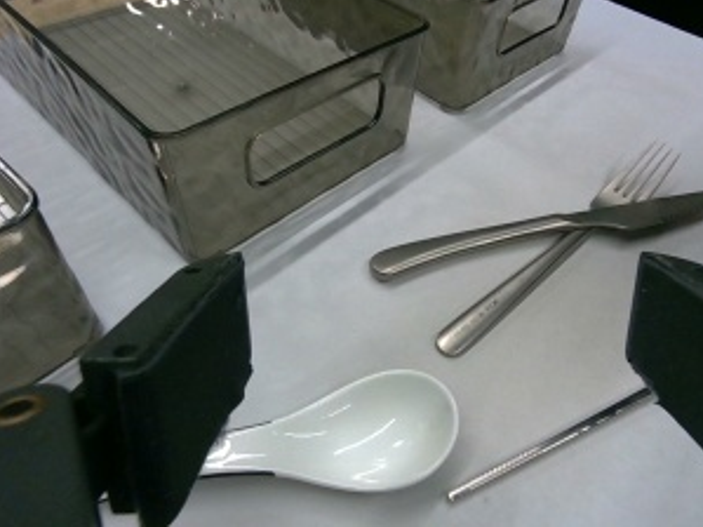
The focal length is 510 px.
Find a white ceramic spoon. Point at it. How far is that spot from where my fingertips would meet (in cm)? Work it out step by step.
Where the fingertips would meet: at (443, 278), depth: about 11.4 cm
White ceramic spoon: at (356, 429), depth: about 19.2 cm
Forward = object depth - fingertip depth = 19.2 - 11.4 = 7.8 cm
Right of the fingertips: about -2.6 cm
Down from the fingertips: about 6.2 cm
Distance = sqrt(forward^2 + right^2 + down^2) = sqrt(7.8^2 + (-2.6)^2 + 6.2^2) = 10.3 cm
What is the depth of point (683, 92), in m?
0.398
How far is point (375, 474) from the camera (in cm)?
18.3
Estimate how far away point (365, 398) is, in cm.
19.8
